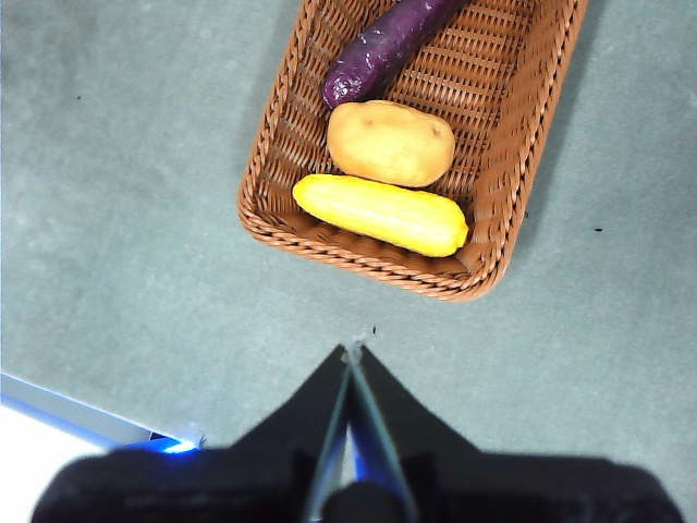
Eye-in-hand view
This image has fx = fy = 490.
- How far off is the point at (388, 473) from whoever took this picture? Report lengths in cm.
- 8.0 centimetres
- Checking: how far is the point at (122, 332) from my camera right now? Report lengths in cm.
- 42.1 centimetres
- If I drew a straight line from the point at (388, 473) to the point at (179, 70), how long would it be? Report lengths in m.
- 0.449 metres
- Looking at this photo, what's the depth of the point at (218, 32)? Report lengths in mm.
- 443 millimetres
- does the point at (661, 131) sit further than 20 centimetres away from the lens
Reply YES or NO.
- YES
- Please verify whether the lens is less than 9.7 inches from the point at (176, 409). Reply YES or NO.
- NO
